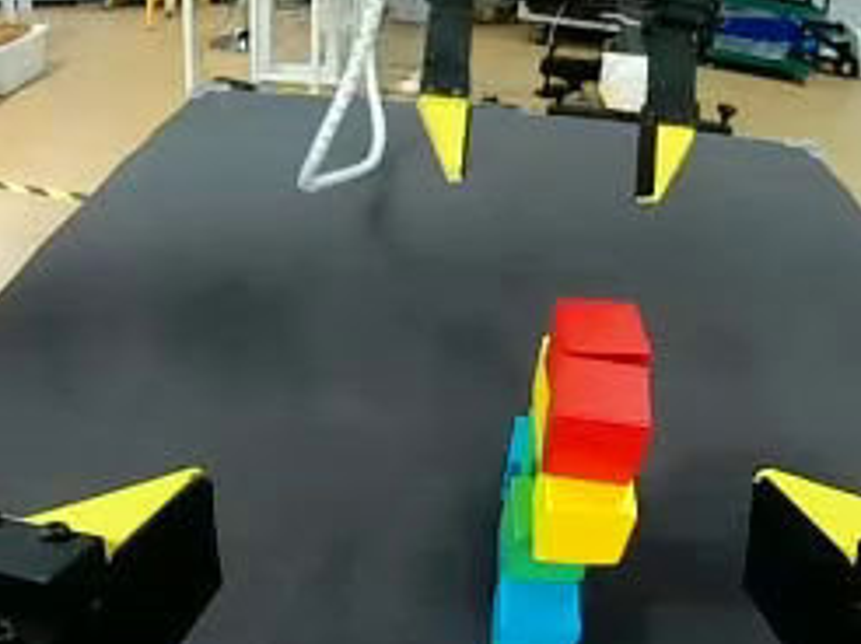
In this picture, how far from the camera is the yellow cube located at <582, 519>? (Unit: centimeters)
22.5 cm

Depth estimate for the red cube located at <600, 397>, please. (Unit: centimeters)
22.7 cm

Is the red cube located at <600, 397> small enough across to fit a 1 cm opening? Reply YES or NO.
NO

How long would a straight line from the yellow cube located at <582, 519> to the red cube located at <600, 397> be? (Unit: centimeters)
4.2 cm

